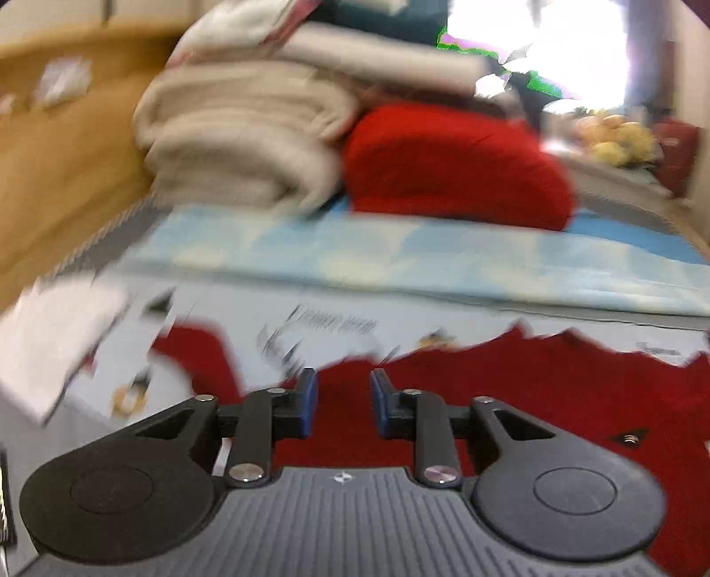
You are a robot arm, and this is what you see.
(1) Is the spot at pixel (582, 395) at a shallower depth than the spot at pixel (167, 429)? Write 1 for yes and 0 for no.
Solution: 0
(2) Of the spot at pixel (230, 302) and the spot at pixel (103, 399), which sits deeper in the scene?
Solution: the spot at pixel (230, 302)
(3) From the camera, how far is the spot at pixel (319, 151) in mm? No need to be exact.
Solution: approximately 704 mm
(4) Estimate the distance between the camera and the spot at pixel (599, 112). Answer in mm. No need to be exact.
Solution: approximately 1002 mm
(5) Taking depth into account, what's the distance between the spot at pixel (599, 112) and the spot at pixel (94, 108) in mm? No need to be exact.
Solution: approximately 1877 mm
